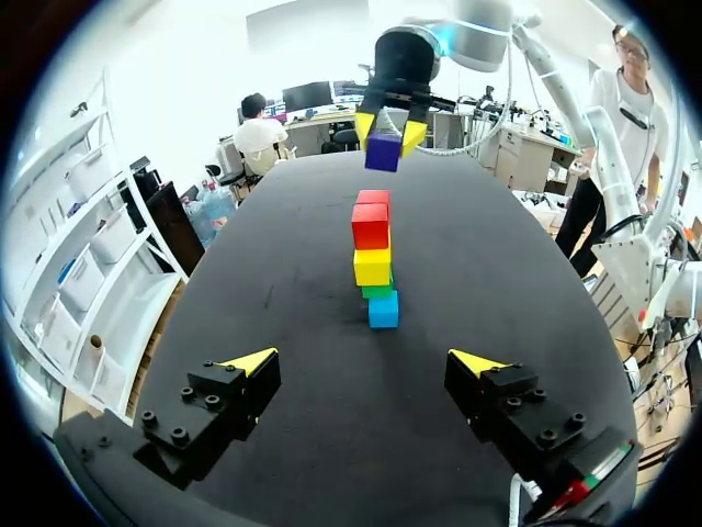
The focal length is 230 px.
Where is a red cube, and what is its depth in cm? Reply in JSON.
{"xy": [369, 220], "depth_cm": 18.9}
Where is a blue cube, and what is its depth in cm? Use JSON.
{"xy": [384, 310], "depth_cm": 23.0}
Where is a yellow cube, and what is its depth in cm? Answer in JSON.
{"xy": [371, 264], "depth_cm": 19.6}
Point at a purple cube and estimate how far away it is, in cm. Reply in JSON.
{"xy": [384, 147], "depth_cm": 18.6}
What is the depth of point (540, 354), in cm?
19.4
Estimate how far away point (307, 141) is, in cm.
253.3
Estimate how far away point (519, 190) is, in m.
1.63
